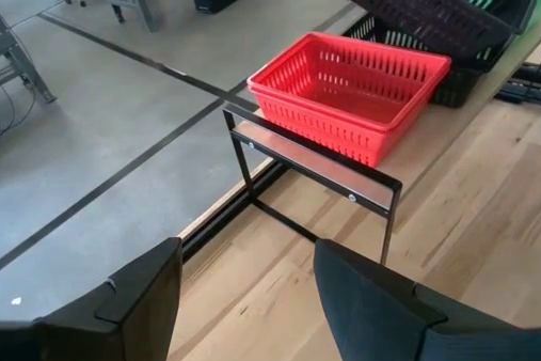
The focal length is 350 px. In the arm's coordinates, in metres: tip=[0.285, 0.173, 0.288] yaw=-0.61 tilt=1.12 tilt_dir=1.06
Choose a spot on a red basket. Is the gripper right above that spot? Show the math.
Red basket: at (343, 90)
Going straight down, the gripper lands: below the image
Offset right in the image ≈ 0.109 m
Offset up in the image ≈ 0.329 m
Image right, in the arm's axes = (cos(yaw), sin(yaw)) = (cos(-0.61), sin(-0.61)) = (0.820, -0.573)
Image up, in the arm's axes = (-sin(yaw), cos(yaw)) = (0.573, 0.820)
Move = offset right × image right + offset up × image up = 0.109 × (0.820, -0.573) + 0.329 × (0.573, 0.820) = (0.278, 0.207) m
New position = tip + move = (0.285, 0.173) + (0.278, 0.207) = (0.563, 0.380) m
Length of the move = √(0.278² + 0.207²) = 0.347 m
Lined up (within 0.02 m)? 0.347 ≥ 0.02, so no
